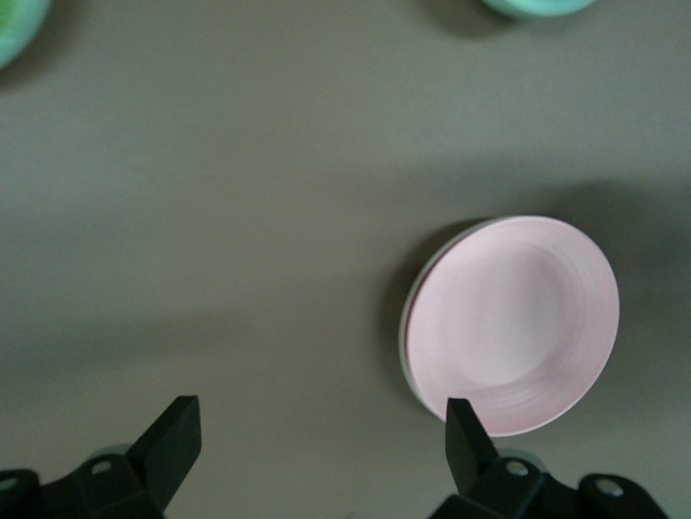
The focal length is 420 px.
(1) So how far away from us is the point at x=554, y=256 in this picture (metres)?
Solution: about 0.360 metres
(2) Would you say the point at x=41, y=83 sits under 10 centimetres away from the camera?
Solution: no
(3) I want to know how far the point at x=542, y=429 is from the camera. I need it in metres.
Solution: about 0.421 metres
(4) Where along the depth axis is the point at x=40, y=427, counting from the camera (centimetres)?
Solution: about 32.9 centimetres
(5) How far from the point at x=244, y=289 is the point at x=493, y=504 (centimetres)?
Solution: about 27.3 centimetres
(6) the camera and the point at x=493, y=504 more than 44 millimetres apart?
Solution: yes
